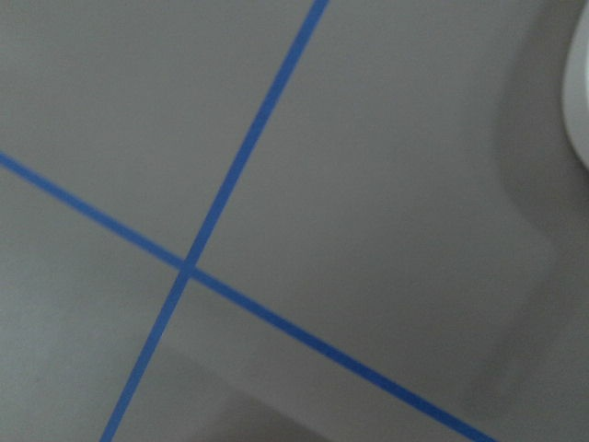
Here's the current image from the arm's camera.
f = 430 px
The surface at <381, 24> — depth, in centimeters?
Around 31.8 cm.
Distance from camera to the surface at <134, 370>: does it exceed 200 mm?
yes
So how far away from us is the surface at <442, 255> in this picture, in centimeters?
Depth: 33.3 cm.
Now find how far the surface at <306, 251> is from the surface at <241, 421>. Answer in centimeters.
They're about 16.7 cm apart.
